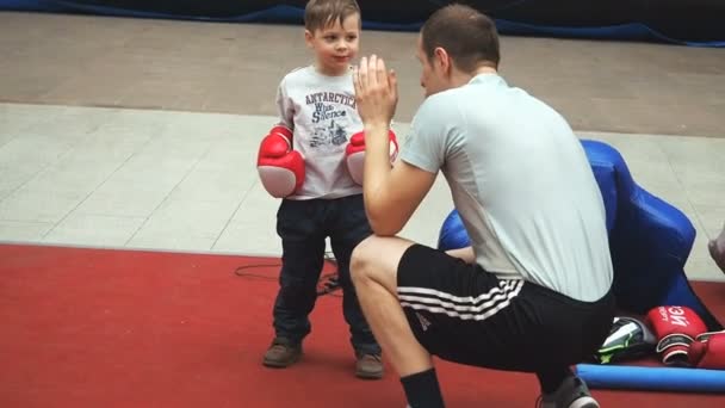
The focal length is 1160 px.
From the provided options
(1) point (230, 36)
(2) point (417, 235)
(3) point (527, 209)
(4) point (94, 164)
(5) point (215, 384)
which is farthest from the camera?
(1) point (230, 36)

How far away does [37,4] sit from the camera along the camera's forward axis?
36.6 ft

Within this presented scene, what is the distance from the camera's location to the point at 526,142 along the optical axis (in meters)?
3.05

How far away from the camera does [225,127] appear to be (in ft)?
23.7

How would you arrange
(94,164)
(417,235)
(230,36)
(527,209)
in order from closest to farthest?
1. (527,209)
2. (417,235)
3. (94,164)
4. (230,36)

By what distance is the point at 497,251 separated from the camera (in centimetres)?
312

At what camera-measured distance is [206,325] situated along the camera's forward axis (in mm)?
4242

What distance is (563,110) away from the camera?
7984 mm

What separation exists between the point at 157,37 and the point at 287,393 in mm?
6956

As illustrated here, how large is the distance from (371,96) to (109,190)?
9.49 feet

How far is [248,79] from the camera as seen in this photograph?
8.66m

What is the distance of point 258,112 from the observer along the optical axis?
7629 mm

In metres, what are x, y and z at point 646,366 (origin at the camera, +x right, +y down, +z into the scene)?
(0.98, 0.56, 4.02)

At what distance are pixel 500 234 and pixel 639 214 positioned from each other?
140 centimetres

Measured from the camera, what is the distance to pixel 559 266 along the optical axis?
3.06m

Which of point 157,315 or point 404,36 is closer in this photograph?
point 157,315

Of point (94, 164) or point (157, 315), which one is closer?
point (157, 315)

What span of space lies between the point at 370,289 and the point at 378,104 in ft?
1.71

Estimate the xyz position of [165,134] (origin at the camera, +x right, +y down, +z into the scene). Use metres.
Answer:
(-1.19, -0.42, 7.00)

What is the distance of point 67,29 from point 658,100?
5.19 metres

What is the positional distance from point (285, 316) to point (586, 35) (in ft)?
24.9

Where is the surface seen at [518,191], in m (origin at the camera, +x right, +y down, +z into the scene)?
(0.41, -0.03, 3.04)

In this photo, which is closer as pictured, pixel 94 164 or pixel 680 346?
pixel 680 346
